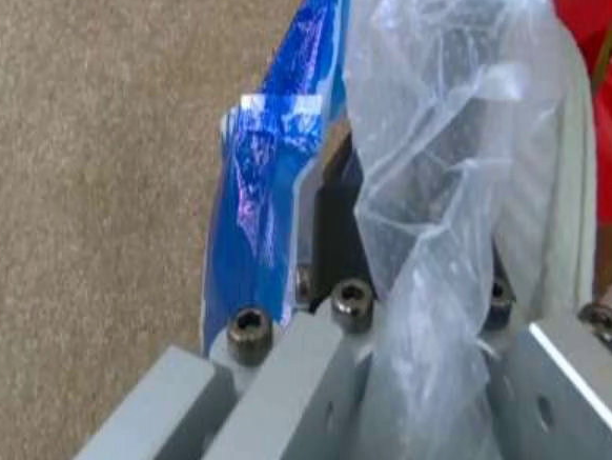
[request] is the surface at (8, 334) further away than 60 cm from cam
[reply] no
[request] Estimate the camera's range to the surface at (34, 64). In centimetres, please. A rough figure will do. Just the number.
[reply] 42
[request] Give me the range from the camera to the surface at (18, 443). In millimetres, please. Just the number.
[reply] 348
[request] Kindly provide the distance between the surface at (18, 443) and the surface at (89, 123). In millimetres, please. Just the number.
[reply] 177
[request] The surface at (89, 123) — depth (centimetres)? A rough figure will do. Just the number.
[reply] 41
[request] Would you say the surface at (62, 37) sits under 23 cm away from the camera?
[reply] no
